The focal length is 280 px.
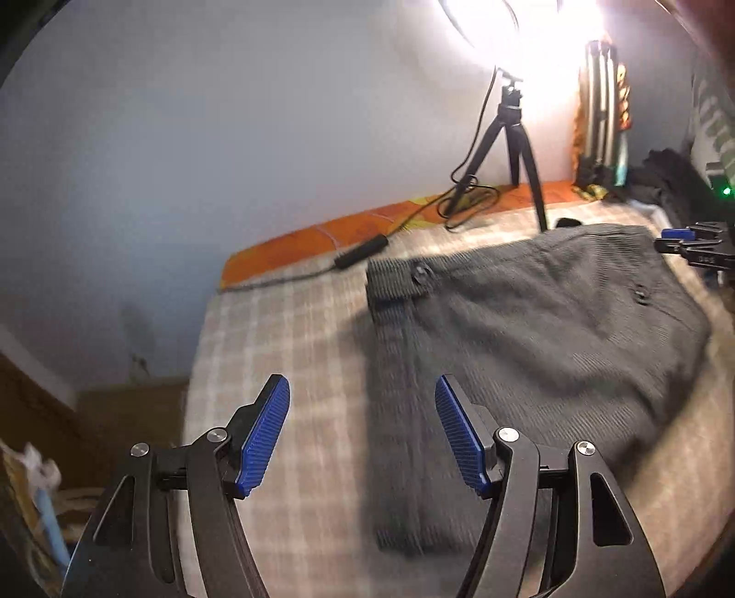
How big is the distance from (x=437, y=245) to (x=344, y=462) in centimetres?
26.1

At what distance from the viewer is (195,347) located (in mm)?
645

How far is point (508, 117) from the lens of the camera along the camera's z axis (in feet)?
0.839

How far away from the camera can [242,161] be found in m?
0.340

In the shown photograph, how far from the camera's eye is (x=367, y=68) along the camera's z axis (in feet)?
0.867

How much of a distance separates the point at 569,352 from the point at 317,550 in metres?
0.263

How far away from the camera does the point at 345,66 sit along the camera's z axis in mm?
259

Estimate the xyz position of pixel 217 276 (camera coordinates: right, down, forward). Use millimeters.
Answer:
(-280, -59, 489)

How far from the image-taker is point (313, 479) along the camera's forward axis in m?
0.203

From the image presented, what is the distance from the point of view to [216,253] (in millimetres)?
452

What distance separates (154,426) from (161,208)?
0.709 meters

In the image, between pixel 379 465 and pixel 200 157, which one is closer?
pixel 379 465

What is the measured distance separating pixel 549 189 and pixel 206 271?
0.642 m

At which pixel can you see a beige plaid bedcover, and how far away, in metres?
(285, 331), 0.309 metres

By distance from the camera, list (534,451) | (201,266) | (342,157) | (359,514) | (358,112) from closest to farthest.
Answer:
(534,451) → (359,514) → (358,112) → (342,157) → (201,266)

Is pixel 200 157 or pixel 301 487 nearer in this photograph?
pixel 301 487

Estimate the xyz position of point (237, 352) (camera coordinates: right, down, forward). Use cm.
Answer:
(-14.9, 5.3, 30.7)

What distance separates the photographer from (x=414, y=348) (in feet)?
0.791
